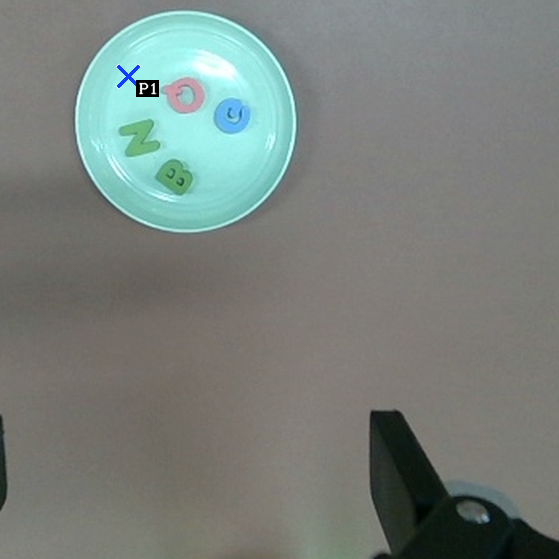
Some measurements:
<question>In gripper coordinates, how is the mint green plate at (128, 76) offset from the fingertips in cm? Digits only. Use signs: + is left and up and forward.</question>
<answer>(+7.6, +12.4, +42.2)</answer>
